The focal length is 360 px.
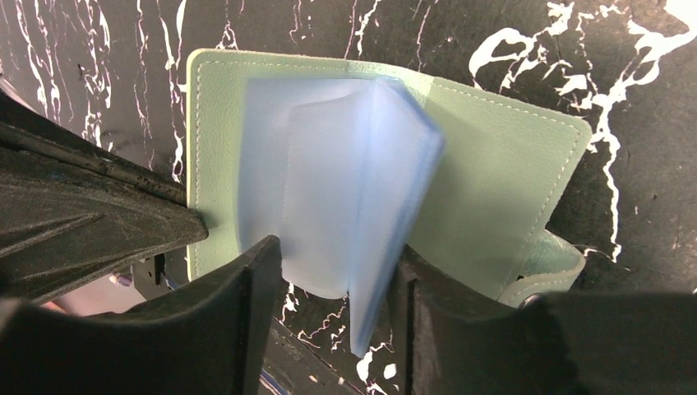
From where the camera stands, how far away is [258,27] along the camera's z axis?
187 mm

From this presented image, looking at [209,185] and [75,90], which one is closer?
[209,185]

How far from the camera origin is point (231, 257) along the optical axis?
5.98 inches

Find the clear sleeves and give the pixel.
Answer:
[329,181]

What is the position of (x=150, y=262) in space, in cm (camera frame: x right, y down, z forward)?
(-19.7, 6.1, 35.0)

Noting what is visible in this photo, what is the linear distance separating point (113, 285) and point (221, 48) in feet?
1.255

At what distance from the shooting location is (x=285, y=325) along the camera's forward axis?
253 mm

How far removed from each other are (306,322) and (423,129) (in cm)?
18.4

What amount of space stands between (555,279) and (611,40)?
0.255 ft

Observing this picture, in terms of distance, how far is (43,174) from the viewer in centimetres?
10.3

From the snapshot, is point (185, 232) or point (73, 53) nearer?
point (185, 232)

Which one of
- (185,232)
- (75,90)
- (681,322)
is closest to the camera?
(681,322)

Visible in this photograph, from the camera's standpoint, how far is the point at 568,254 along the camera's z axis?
126 millimetres

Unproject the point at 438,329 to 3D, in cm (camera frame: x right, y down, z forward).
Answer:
(1.5, 2.2, 6.1)

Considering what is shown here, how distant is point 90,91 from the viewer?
324 millimetres

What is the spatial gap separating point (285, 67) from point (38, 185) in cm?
8.1

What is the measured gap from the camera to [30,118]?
0.362 ft

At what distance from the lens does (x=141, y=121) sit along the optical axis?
0.285m
